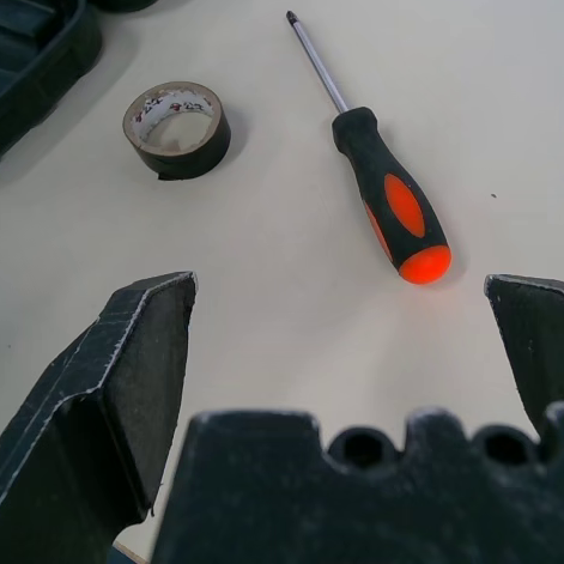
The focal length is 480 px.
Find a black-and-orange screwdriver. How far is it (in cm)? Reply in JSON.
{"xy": [404, 219], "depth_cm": 19.6}
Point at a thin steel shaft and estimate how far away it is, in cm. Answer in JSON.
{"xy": [291, 18], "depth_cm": 28.3}
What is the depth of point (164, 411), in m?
0.077
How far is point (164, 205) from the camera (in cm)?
24.1
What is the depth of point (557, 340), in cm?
7.7
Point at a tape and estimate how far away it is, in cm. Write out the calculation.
Position in the image: (177, 157)
Edges: (139, 156), (221, 102)
Size in the image = √((221 - 139)² + (156 - 102)²) = 98 px
Real size ≈ 5.0 cm
Distance = focal length · real size / size in the image = 480 · 5.0 / 98 = 24.5 cm
